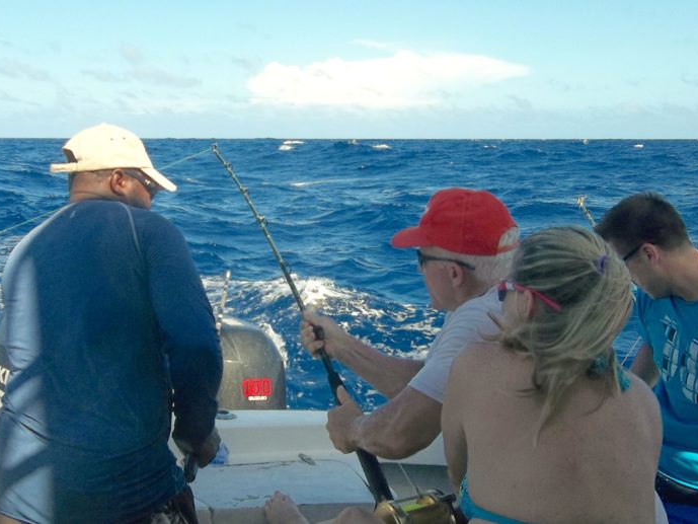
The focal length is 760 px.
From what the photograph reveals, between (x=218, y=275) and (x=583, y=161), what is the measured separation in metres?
22.1

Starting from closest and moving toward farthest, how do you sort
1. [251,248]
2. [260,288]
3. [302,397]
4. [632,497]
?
[632,497] < [302,397] < [260,288] < [251,248]

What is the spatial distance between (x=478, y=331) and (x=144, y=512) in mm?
924

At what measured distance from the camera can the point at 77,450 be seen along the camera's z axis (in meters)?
1.73

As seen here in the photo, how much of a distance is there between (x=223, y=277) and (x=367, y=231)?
4083mm

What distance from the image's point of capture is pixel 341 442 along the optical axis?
214cm

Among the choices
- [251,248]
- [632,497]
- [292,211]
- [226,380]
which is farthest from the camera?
[292,211]

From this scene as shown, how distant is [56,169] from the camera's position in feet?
6.58

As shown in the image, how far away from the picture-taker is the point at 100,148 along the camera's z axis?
1.96 metres

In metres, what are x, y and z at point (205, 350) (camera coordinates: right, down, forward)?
(-0.34, 0.21, 1.80)

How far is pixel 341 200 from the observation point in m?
16.4

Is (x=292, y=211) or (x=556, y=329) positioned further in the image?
(x=292, y=211)

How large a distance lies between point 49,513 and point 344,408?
0.83 m

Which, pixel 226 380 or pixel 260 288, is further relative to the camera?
pixel 260 288

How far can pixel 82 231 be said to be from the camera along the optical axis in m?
1.73

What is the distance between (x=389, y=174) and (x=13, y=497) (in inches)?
852

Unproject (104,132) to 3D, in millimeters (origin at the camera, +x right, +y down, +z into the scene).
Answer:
(-642, -341, 2007)

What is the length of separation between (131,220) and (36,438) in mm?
539

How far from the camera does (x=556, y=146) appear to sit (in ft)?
167

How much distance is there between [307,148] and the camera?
139 feet

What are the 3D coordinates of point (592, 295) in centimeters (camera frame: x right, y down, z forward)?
(46, 6, 144)

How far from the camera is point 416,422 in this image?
1.81 m
